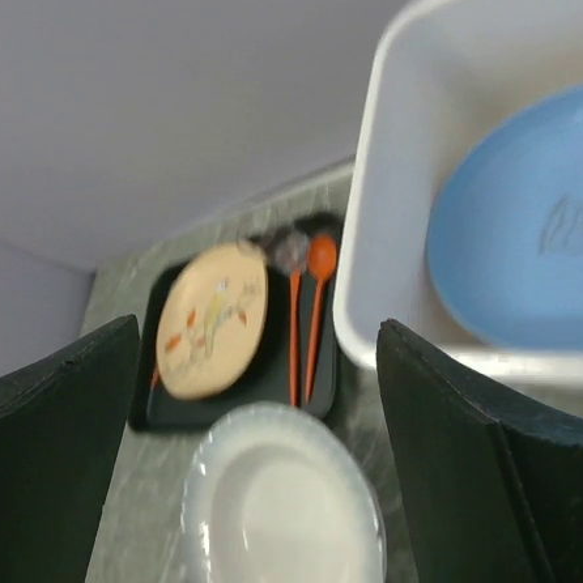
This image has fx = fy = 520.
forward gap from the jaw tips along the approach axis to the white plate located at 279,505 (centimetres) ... 5
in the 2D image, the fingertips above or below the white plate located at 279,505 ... above
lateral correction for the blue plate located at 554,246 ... right
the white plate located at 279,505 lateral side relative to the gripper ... right
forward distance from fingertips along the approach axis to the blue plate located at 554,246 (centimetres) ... 15
